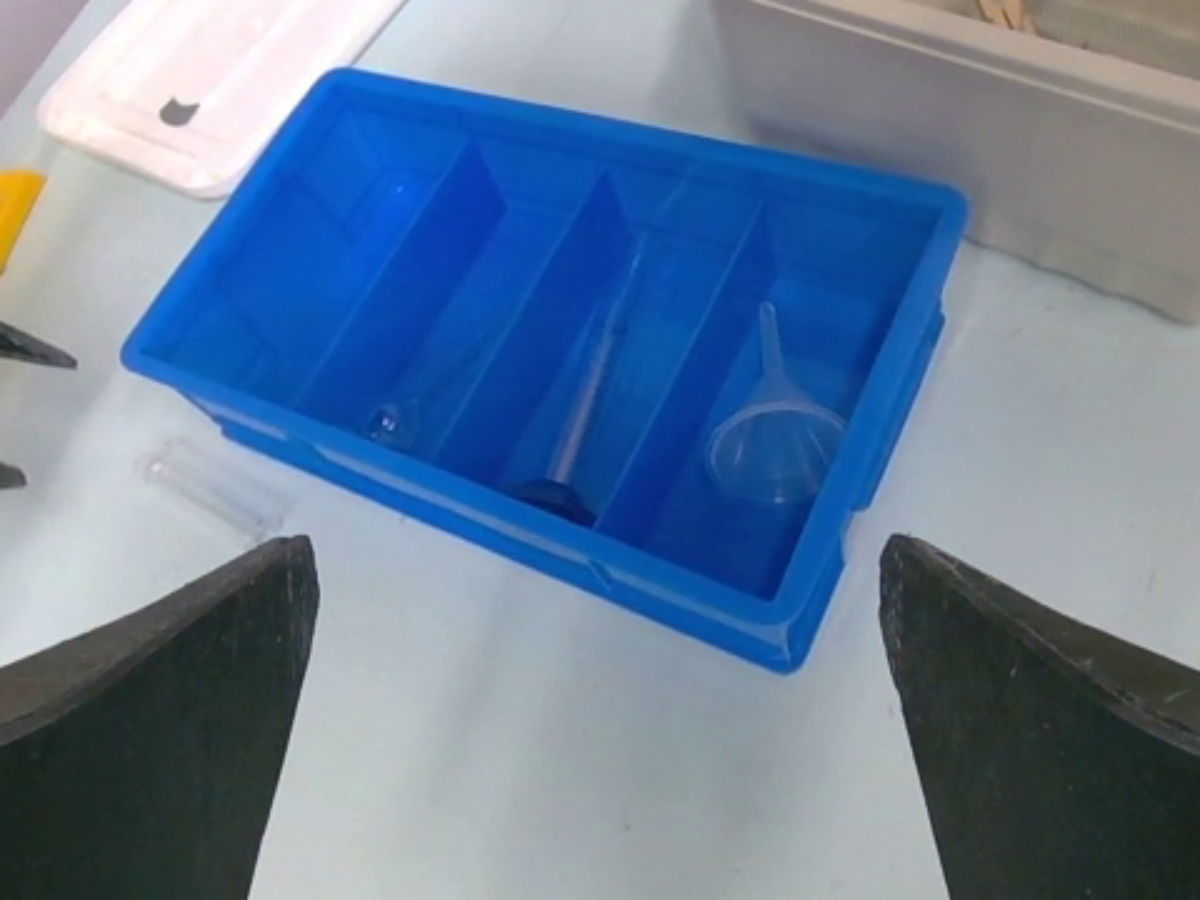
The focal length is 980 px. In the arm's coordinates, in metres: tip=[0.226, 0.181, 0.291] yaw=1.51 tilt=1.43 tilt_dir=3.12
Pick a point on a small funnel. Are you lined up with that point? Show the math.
Small funnel: at (771, 456)
Where the gripper would land if lowered vertically: (796, 843)
Gap right in the image ≈ 0.009 m (measured parallel to the ground, though from here the point appears left of the landing spot)
Gap up in the image ≈ 0.152 m
Image right, in the arm's axes = (cos(yaw), sin(yaw)) = (cos(1.51), sin(1.51)) = (0.061, 0.998)
Image up, in the arm's axes = (-sin(yaw), cos(yaw)) = (-0.998, 0.061)
Move = gap right × image right + gap up × image up = 0.009 × (0.061, 0.998) + 0.152 × (-0.998, 0.061) = (-0.151, 0.018) m
Target = tip + move = (0.226, 0.181) + (-0.151, 0.018) = (0.075, 0.199) m
Length of the move = √((-0.151)² + 0.018²) = 0.152 m
Lined up (within 0.02 m)? 0.152 ≥ 0.02, so no
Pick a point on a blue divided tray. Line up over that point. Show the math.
Blue divided tray: at (426, 251)
Where the gripper would land if lowered vertically: (796, 843)
Gap right in the image ≈ -0.153 m
Gap up in the image ≈ 0.285 m
Image right, in the arm's axes = (cos(yaw), sin(yaw)) = (cos(1.51), sin(1.51)) = (0.061, 0.998)
Image up, in the arm's axes = (-sin(yaw), cos(yaw)) = (-0.998, 0.061)
Move = gap right × image right + gap up × image up = -0.153 × (0.061, 0.998) + 0.285 × (-0.998, 0.061) = (-0.294, -0.135) m
Target = tip + move = (0.226, 0.181) + (-0.294, -0.135) = (-0.068, 0.046) m
Length of the move = √((-0.294)² + (-0.135)²) = 0.324 m
Already lined up (within 0.02 m)? 0.324 ≥ 0.02, so no
